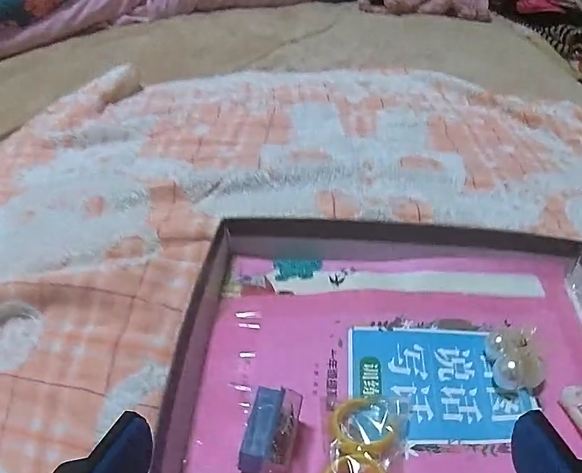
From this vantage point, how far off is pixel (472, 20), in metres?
1.198 m.
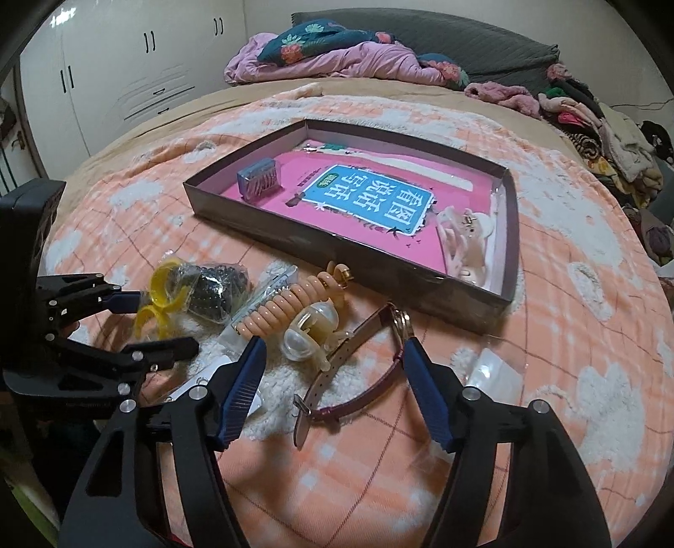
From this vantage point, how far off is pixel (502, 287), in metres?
0.148 m.
